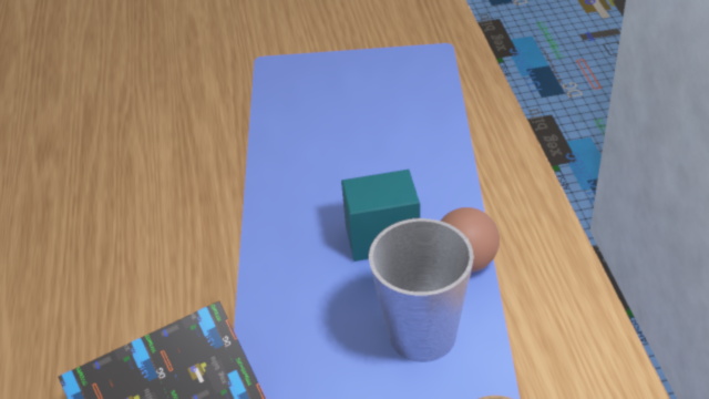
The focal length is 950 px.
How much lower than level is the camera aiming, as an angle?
Roughly 44 degrees.
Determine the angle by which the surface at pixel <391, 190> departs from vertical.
Roughly 90 degrees.
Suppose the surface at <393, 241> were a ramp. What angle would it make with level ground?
Roughly 83 degrees.
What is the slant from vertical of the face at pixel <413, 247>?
Roughly 7 degrees.
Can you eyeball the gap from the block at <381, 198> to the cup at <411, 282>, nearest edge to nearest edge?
Roughly 2 inches.
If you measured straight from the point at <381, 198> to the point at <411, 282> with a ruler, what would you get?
Roughly 3 inches.
